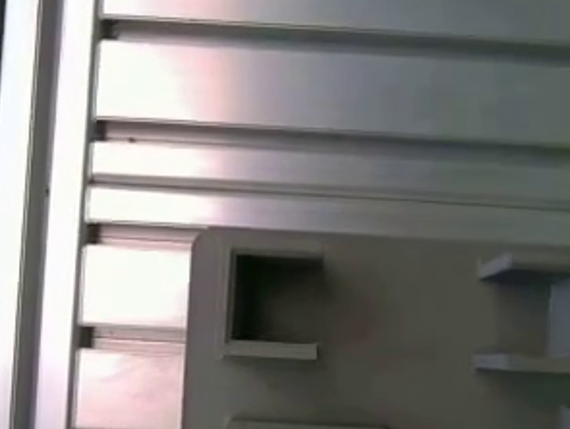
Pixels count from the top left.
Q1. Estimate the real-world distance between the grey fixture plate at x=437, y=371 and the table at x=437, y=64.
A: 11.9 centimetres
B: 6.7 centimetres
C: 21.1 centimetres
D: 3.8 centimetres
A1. A

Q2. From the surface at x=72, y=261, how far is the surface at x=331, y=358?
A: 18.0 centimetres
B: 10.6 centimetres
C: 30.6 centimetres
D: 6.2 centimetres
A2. B

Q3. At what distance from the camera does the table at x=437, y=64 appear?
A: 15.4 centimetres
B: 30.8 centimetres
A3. B

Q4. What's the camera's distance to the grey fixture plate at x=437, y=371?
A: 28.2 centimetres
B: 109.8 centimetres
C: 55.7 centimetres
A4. A

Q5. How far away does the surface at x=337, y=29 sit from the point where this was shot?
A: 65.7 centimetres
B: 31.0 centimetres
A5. B

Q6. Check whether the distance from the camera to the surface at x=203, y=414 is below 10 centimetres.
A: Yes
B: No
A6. B

